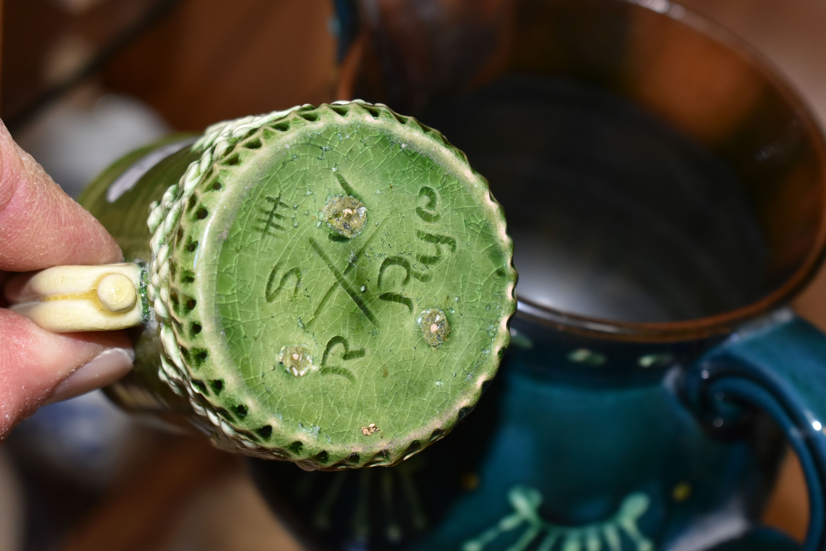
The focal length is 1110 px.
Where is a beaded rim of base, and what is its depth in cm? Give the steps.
Position in the image: (164, 268)
Opposite edges: (177, 184), (400, 459)
Size in pixels = √((400 − 177)² + (459 − 184)²) = 354 px
Real size ≈ 5.0 cm
Depth = focal length × real size ÷ size in pixels = 1110 × 5.0 ÷ 354 = 15.7 cm
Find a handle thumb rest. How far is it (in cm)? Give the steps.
Position in the image: (83, 297)
Opposite edges: (12, 302), (144, 294)
Size in pixels = √((144 − 12)² + (302 − 294)²) = 132 px
Real size ≈ 1.9 cm
Depth = focal length × real size ÷ size in pixels = 1110 × 1.9 ÷ 132 = 16.0 cm
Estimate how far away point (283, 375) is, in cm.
15.1
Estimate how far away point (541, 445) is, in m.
0.201
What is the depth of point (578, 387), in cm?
20.0
